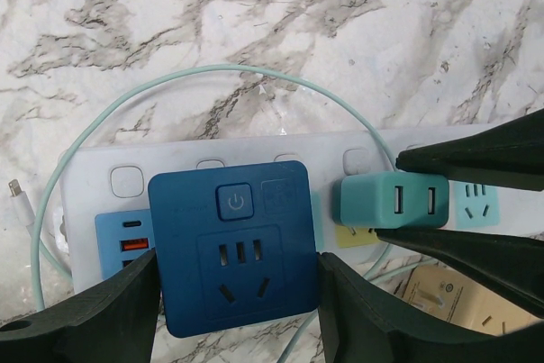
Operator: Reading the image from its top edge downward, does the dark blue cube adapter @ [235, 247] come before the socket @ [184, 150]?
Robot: No
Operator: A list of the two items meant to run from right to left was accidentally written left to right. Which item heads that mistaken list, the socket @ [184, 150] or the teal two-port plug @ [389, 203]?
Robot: The socket
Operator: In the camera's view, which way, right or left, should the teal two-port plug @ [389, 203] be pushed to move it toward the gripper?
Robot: Left
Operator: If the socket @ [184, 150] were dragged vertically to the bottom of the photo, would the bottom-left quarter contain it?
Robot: Yes
